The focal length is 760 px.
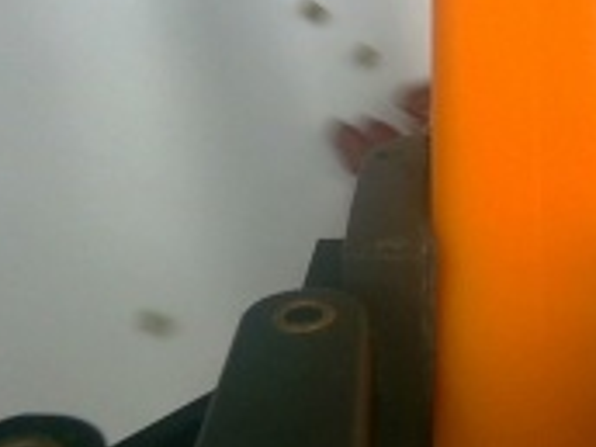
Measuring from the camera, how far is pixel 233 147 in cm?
18.6

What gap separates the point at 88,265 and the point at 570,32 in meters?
0.135

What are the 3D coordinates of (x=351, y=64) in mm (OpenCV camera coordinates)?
(14, -41, 193)

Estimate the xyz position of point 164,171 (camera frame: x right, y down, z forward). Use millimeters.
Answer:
(-29, -12, 184)

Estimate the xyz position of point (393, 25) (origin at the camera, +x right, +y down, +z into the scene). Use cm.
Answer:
(2.5, -5.2, 19.6)

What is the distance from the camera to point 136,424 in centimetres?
17.1

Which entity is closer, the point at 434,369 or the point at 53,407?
the point at 434,369

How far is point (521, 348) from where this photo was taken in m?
0.064

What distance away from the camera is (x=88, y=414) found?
6.75 inches

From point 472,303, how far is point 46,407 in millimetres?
129

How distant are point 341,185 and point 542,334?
124 millimetres

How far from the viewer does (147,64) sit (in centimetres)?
19.0

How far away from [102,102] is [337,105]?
0.055 metres

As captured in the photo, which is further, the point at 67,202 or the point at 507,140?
the point at 67,202

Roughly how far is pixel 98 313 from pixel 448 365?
0.405 ft

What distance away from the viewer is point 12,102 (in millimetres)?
187

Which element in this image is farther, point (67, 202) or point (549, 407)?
point (67, 202)

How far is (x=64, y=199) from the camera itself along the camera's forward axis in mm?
182

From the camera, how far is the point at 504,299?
64mm

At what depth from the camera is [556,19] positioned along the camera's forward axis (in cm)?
6.6

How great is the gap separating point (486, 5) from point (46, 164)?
5.38 inches
